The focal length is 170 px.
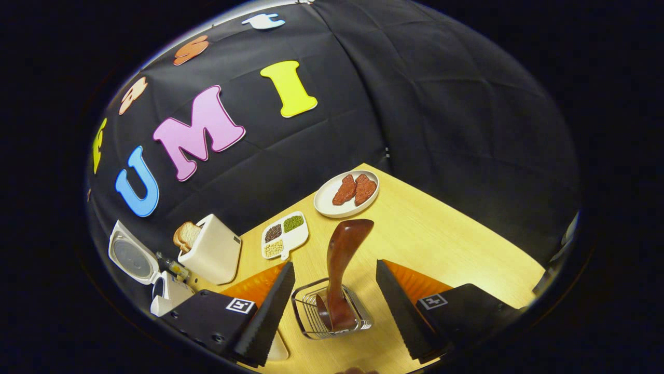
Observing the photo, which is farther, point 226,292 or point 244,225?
point 244,225

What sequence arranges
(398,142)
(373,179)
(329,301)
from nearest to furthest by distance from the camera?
(329,301)
(373,179)
(398,142)

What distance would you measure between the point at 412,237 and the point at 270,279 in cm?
27.1

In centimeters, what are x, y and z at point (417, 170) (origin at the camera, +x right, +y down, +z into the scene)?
(43.9, -12.3, 78.9)

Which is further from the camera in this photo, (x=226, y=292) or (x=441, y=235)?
(x=441, y=235)

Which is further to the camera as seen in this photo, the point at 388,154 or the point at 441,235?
the point at 388,154

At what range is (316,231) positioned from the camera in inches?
16.34

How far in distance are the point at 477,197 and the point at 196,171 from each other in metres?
1.248

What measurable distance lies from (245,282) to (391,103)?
33.46 inches

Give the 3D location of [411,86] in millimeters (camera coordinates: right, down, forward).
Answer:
(331, -508, 521)

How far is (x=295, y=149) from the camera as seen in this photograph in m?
0.658

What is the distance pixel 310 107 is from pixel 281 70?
9.54 inches

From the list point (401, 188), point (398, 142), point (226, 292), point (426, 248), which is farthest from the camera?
point (398, 142)

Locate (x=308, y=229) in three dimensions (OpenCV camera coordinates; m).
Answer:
(-0.067, 0.116, 0.432)

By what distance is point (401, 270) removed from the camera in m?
0.111

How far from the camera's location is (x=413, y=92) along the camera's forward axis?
533mm

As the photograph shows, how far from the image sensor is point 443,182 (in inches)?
27.63

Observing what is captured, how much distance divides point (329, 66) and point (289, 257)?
2.842ft

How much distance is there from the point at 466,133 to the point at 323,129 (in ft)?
2.010

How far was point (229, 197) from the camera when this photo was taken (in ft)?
1.952

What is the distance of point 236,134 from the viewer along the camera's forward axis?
0.532m

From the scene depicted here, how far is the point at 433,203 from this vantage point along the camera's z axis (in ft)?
1.067

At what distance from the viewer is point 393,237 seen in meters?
0.307
